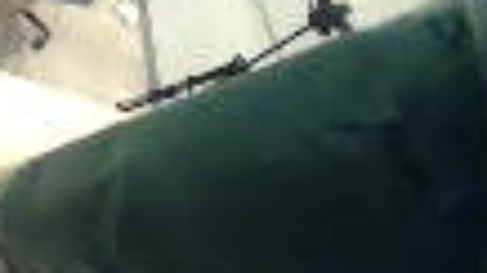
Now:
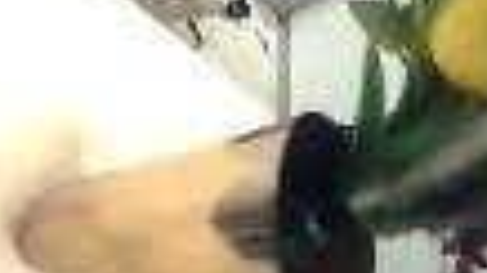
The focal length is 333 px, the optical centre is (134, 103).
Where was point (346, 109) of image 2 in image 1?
[212, 59]
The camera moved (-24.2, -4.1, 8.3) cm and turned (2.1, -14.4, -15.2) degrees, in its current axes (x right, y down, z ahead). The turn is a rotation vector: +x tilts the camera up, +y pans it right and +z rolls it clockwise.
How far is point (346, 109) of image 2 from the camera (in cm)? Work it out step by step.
In image 1: (212, 59)
Lens distortion: too large to triangulate
Depth ≈ 159.7 cm
